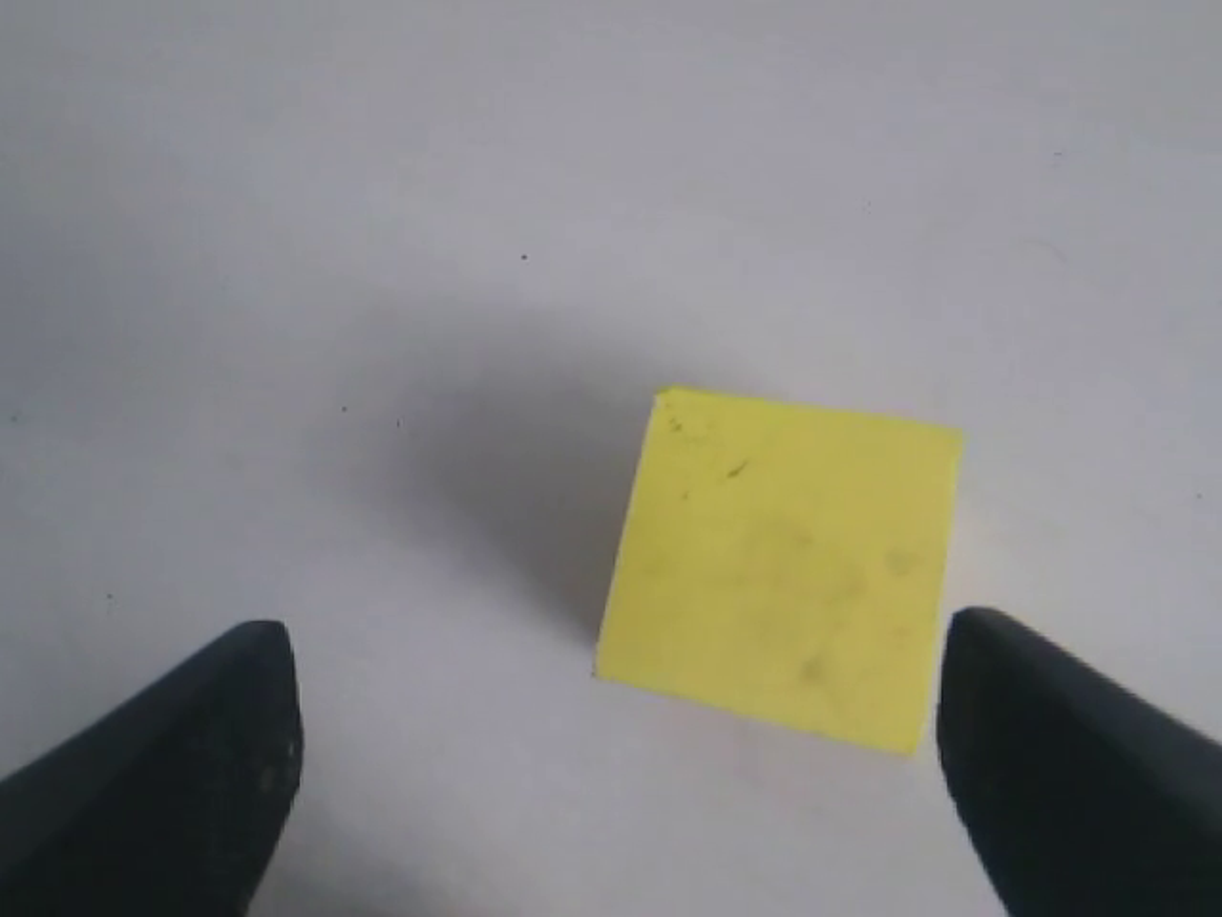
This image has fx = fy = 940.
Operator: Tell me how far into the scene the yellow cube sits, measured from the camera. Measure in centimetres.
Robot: Close to 17.9cm.
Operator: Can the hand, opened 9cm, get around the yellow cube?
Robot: Yes
